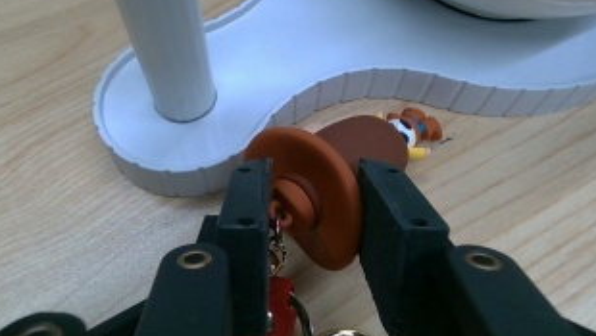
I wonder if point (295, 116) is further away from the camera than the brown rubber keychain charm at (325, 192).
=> Yes
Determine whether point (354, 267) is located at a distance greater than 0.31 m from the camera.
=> No
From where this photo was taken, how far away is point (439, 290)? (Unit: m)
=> I'd say 0.072 m.
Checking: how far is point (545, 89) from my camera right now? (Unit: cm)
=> Approximately 14.7 cm.
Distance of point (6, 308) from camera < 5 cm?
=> No
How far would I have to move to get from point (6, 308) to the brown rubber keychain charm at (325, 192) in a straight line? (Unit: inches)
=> The distance is about 3.9 in.
